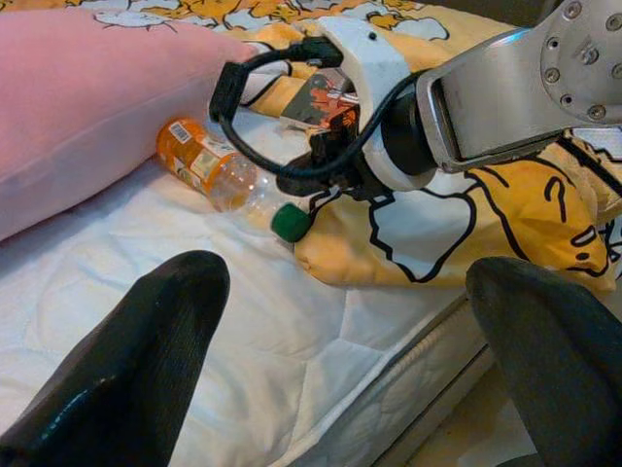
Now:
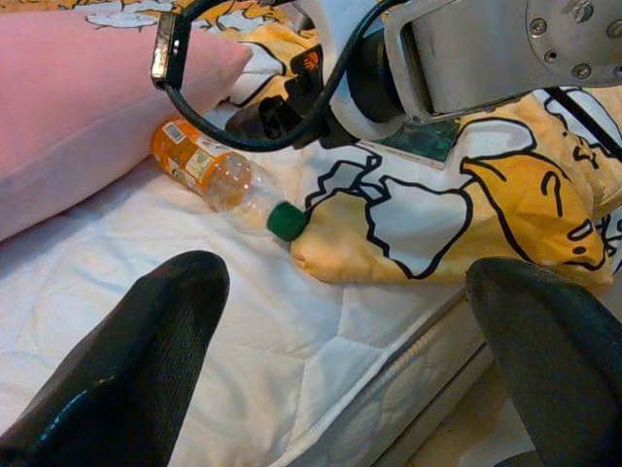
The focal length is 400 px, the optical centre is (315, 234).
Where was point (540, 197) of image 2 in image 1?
[544, 202]
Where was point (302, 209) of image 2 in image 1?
[306, 211]
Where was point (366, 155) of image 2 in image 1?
hidden
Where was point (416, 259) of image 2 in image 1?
[419, 262]
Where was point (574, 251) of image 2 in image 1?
[577, 257]
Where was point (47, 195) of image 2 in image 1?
[53, 192]
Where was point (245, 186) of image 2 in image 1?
[250, 187]
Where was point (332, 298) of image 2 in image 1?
[335, 300]
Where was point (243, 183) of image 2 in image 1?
[248, 184]
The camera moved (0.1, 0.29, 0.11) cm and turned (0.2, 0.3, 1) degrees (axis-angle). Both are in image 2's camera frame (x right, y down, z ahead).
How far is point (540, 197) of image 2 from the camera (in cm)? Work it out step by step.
Match in image 1: (544, 202)
Lens distortion: small
With the camera's turn undone = (544, 202) rotated by (-0.2, -0.3, -1) degrees = (541, 200)
Shift in y = 200 - 197 = 3 px, too small to triangulate
Depth ≈ 36.1 cm
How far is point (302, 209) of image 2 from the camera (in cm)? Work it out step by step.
Match in image 1: (306, 211)
Lens distortion: small
With the camera's turn undone = (306, 211) rotated by (-0.2, -0.3, -1) degrees = (304, 213)
Shift in y = 213 - 209 = 4 px, too small to triangulate
Depth ≈ 34.5 cm
